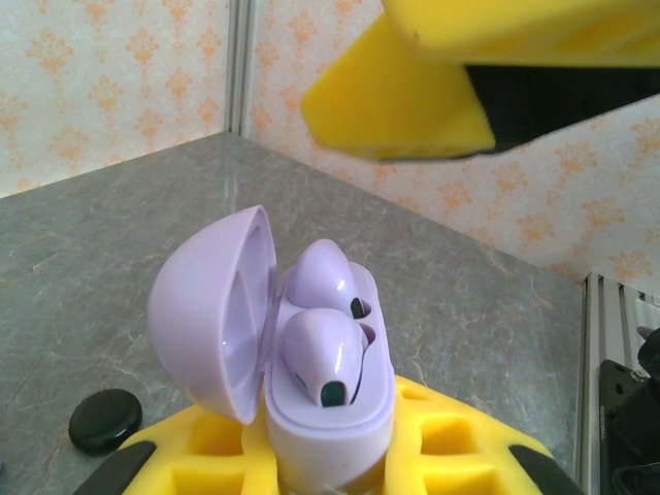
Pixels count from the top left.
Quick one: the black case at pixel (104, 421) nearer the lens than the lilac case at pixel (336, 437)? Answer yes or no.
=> No
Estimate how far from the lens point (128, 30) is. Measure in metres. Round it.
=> Close to 0.60 m.
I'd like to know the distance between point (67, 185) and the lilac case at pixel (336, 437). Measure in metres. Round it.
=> They're about 0.64 m apart.
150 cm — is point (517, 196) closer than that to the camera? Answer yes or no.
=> Yes
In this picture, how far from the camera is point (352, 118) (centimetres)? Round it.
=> Approximately 11 cm.
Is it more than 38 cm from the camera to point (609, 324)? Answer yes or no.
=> Yes
